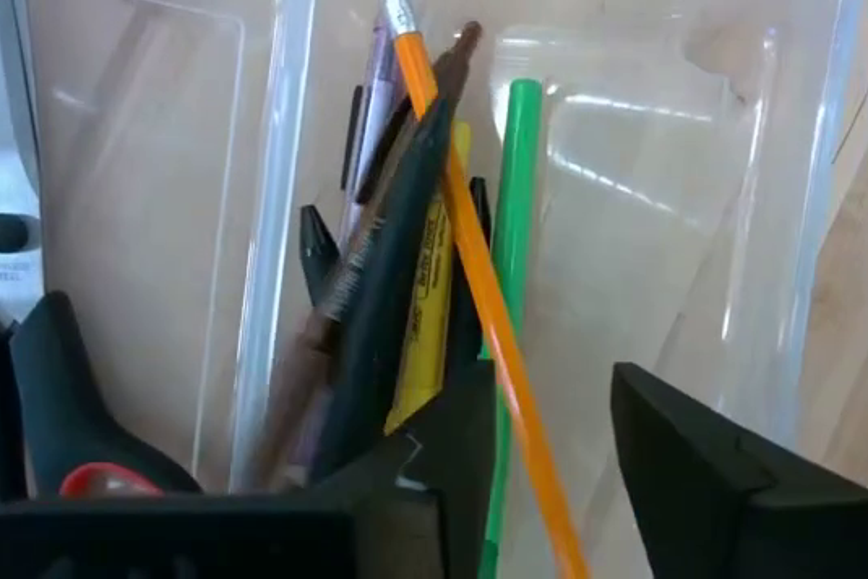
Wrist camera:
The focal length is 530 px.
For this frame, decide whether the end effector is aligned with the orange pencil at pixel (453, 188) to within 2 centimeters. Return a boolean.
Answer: false
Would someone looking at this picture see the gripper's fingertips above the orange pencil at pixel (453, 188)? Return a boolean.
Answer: False.
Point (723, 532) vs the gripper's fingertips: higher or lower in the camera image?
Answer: Point (723, 532) is lower in the camera image.
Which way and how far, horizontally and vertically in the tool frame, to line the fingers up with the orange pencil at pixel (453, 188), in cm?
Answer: Shift 2.5 centimeters left and 3.3 centimeters up.
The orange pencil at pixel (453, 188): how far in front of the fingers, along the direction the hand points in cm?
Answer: Around 4.6 centimeters forward.
